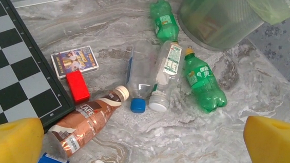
If you want to line up with the chessboard at [9, 58], is it a left or a right move?
Options: left | right

left

Along the tool's pointing axis, how far past the tip is the chessboard at [9, 58]?
Options: 0.265m | 0.124m | 1.200m | 0.563m

0.265m

How far left or right of the fingertips is the small red block at [78, 86]?
Options: 0.125m right | 0.125m left

0.125m left

How far does the arm still need to advance before the fingertips are even with the card box at [74, 60]?
Options: 0.494m | 0.316m

0.316m

